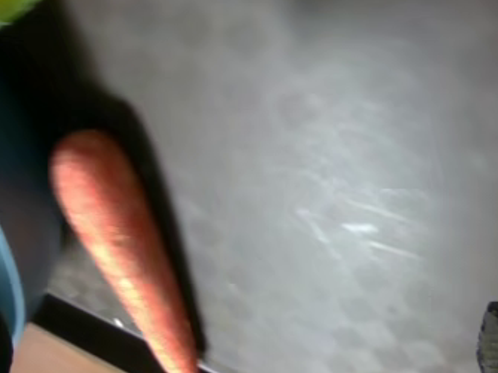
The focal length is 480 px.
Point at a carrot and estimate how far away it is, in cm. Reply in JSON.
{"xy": [97, 186], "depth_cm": 16.6}
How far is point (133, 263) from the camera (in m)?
0.180
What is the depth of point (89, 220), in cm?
17.2
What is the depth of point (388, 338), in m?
0.174
